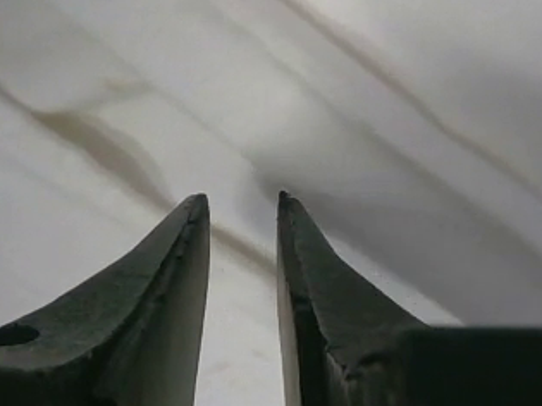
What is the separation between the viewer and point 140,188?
184mm

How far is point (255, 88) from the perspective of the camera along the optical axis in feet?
0.476

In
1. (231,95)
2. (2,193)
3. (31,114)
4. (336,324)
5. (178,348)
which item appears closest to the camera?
(336,324)

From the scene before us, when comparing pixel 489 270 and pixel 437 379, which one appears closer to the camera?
pixel 437 379

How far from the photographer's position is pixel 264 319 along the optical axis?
190mm

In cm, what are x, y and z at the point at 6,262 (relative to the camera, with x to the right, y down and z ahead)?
(-8.7, 1.9, 22.5)

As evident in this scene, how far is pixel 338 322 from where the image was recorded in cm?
8.1

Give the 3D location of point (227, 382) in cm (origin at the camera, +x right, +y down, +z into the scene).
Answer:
(-1.3, 5.4, 21.3)

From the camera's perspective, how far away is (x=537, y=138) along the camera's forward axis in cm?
12.2

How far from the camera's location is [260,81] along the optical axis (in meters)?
0.143

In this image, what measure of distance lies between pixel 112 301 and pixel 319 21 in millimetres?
68

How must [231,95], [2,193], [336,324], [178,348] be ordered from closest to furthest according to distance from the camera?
[336,324] → [178,348] → [231,95] → [2,193]

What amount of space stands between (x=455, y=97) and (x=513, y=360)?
0.319 ft

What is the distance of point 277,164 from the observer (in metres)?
0.154

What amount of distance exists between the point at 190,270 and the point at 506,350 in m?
0.107

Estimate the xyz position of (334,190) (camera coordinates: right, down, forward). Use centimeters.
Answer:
(1.4, -0.3, 15.0)

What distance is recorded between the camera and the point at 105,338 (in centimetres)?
7.6

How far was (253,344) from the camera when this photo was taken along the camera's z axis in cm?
19.8

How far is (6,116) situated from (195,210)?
82 millimetres

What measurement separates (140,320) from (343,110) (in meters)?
0.067

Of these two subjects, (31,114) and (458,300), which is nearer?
(458,300)

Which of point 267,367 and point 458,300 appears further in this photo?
point 267,367

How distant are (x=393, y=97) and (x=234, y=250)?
6.8cm
